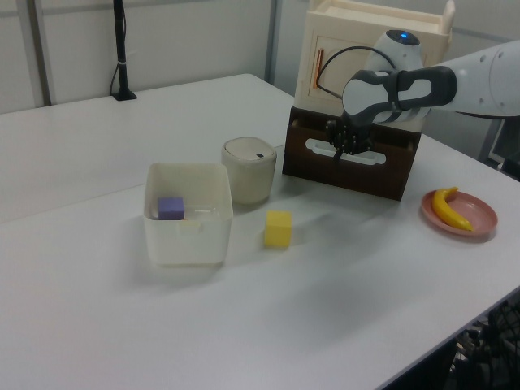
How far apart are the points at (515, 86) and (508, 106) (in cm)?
3.6
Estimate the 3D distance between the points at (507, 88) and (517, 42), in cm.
7.0
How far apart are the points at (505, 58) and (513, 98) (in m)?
0.057
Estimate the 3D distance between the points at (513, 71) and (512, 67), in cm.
0.7
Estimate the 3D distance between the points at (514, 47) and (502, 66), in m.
0.030
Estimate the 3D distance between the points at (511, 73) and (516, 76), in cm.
0.9
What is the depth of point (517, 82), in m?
0.676
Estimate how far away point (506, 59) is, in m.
0.692
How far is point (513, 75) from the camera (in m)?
0.680
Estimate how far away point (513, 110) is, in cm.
71.1
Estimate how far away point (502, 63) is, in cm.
69.6
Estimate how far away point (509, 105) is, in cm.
70.6
